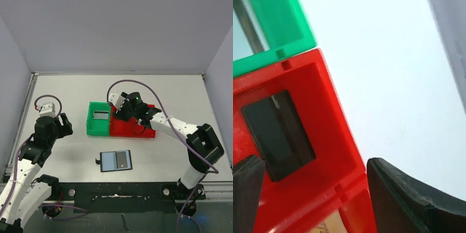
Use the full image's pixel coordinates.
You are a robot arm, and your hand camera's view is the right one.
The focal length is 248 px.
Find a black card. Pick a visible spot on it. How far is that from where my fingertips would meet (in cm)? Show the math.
Where the fingertips would meet: at (315, 161), depth ≈ 14.9 cm
Black card: at (277, 134), depth ≈ 26.0 cm
Forward = object depth - fingertip depth = 26.0 - 14.9 = 11.1 cm
Right of the fingertips ≈ -4.1 cm
Down from the fingertips ≈ -1.4 cm
Straight-line distance = √(forward² + right² + down²) = √(11.1² + (-4.1)² + (-1.4)²) = 11.9 cm
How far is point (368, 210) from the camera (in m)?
0.287
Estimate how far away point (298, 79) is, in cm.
23.5
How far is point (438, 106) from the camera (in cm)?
39.8
